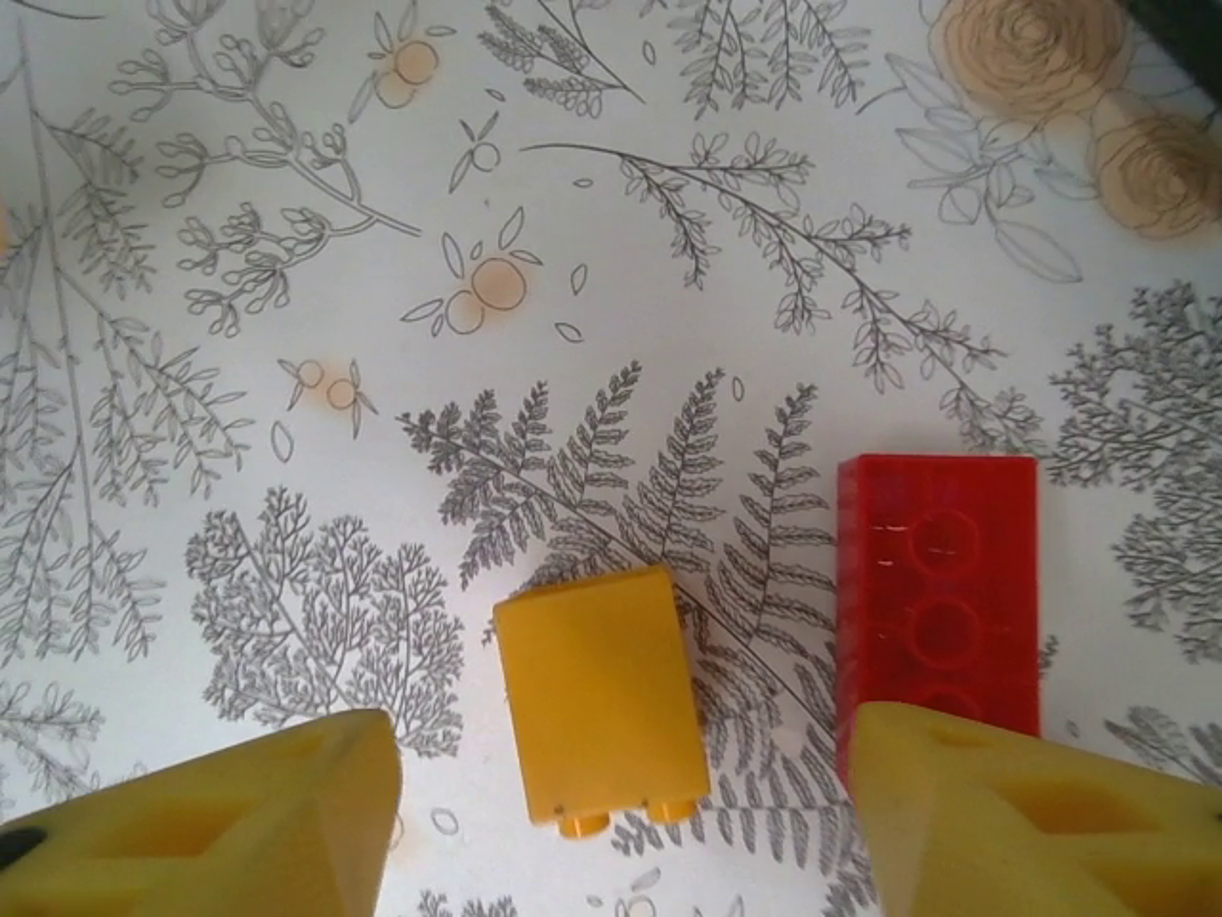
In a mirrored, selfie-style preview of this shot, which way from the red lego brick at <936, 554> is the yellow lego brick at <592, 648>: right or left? Right
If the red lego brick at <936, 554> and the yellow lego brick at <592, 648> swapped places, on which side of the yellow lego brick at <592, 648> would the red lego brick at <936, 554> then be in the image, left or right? Left
